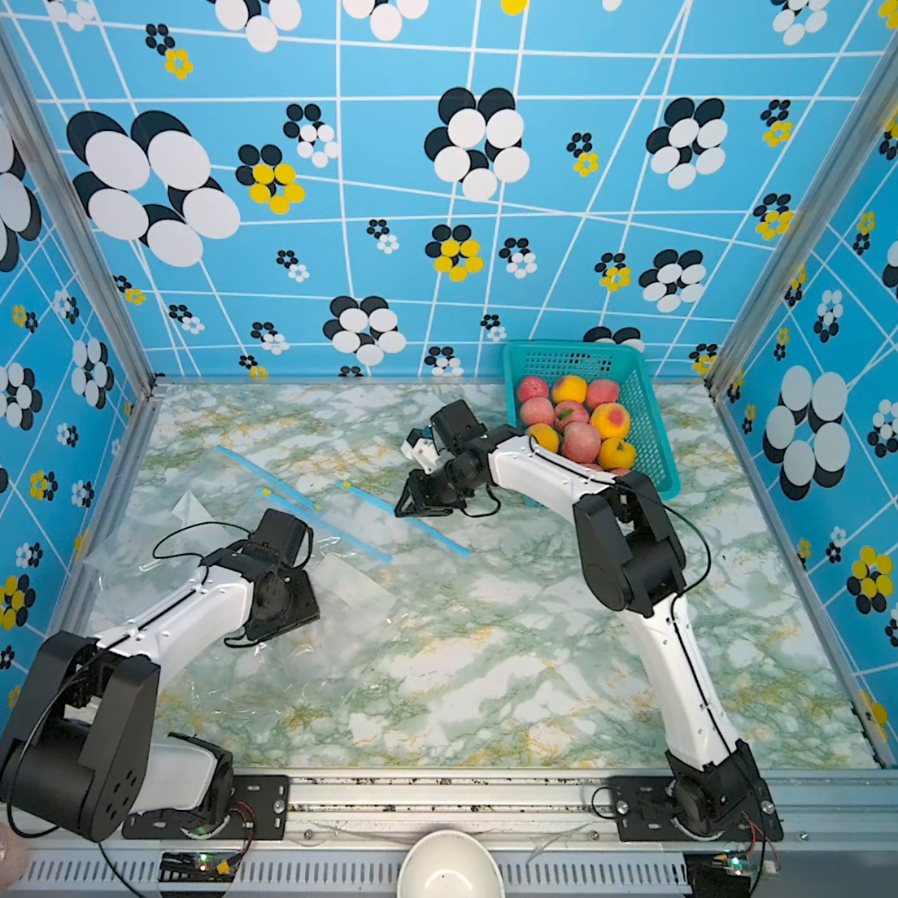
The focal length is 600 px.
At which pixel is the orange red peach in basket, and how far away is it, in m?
(611, 420), 1.078 m
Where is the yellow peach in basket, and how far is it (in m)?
(572, 388), 1.139 m
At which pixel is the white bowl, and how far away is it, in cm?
(445, 863), 69.1 cm
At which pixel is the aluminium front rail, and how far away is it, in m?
(351, 834), 0.737 m
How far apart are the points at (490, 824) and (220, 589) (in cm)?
46.7
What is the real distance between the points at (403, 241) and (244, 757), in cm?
82.6
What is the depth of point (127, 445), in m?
1.181
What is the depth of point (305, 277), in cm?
109.0
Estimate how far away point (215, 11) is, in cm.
77.8
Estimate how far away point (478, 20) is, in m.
0.790
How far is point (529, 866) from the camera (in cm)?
71.8
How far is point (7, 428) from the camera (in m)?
0.858
